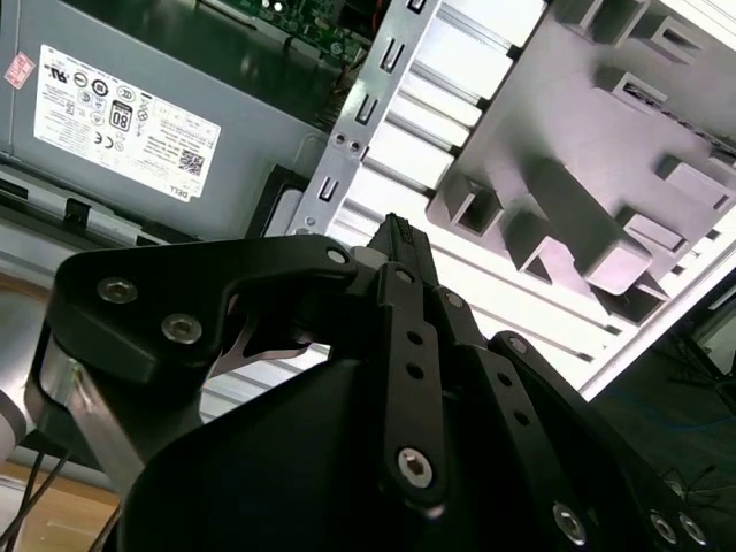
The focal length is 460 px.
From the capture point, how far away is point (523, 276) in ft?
1.362

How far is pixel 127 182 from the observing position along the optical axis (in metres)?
0.215

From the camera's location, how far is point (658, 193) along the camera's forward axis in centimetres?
36.0

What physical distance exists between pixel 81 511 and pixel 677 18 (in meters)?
1.100

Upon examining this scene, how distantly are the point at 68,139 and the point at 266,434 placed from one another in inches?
7.92

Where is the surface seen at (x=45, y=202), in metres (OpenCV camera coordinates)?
(-0.151, -0.033, 0.211)

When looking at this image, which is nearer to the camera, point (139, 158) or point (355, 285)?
point (355, 285)

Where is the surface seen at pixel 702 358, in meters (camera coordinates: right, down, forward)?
(0.889, 0.228, 1.194)

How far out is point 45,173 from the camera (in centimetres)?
21.3

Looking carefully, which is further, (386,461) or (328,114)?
(328,114)

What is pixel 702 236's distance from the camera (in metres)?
0.378

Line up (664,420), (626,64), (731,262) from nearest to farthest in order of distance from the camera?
(626,64) → (731,262) → (664,420)

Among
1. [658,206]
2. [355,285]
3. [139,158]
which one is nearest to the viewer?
[355,285]

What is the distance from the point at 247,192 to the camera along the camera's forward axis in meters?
0.214

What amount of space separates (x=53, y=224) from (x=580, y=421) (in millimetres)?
235

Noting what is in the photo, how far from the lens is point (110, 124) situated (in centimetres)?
20.1

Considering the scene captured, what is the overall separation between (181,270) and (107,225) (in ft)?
0.514

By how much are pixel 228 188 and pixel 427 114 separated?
189 mm

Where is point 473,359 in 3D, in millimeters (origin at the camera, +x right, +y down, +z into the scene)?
(24, 19, 101)

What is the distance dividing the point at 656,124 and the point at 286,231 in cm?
29.4

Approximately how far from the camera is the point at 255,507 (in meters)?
0.058

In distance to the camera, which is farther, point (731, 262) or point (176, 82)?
point (731, 262)

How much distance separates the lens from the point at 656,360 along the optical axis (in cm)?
150.4
